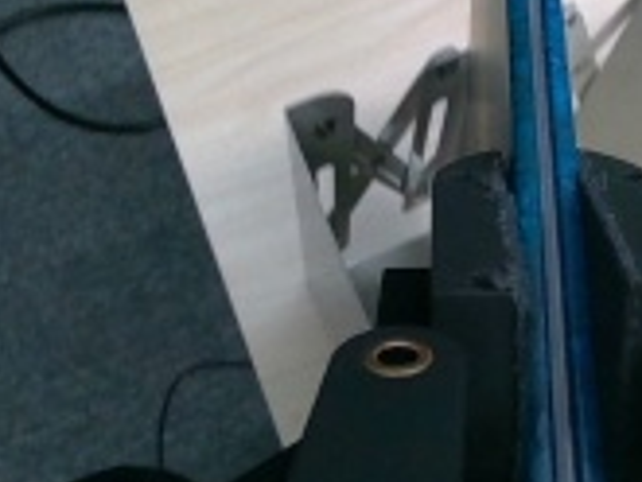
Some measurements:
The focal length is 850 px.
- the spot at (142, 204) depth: 111.1cm
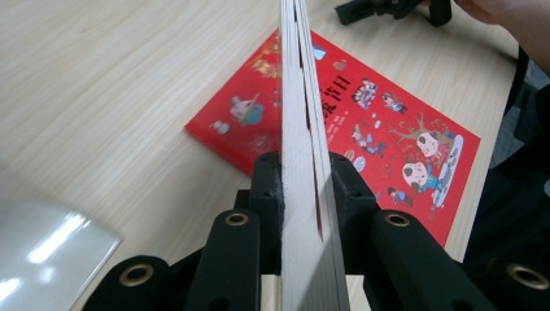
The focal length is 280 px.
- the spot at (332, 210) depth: 8.2cm
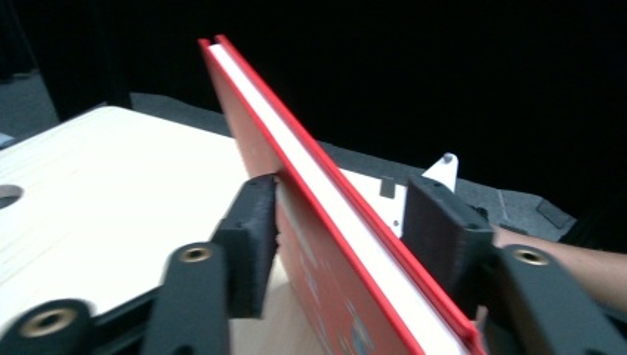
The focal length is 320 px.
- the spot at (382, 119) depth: 131.7cm
